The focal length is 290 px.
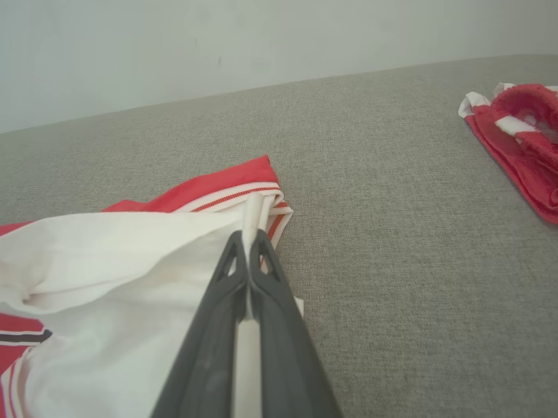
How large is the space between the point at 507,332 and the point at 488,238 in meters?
0.051

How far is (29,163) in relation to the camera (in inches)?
11.53

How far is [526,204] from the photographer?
16.8 centimetres

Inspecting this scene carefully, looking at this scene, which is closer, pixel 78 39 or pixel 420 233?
pixel 420 233

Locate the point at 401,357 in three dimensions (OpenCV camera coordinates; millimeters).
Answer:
(53, 65, 122)

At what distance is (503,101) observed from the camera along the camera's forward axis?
19.7 centimetres

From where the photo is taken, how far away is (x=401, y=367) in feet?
0.392

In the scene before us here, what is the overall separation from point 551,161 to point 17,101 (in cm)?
84.4

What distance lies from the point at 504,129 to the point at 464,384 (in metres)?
0.160

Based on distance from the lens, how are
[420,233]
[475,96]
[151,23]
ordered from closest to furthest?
[420,233] → [475,96] → [151,23]

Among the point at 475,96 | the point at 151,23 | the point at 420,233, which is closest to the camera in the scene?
the point at 420,233

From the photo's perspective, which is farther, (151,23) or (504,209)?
(151,23)

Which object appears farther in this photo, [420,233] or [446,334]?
[420,233]

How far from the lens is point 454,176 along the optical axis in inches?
7.49

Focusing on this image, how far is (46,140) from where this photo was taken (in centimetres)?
33.8

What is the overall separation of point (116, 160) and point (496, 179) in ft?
0.993

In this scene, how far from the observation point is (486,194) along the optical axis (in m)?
0.176

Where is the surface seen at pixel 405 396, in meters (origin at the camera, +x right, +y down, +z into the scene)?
(0.052, 0.076, 0.112)

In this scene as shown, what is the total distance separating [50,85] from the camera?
1.816 ft

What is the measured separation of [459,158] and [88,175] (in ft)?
0.993

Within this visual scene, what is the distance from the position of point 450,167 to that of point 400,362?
0.134 metres

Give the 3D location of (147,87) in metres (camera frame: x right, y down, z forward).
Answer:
(-0.256, -0.236, 0.553)

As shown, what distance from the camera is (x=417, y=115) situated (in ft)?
0.817
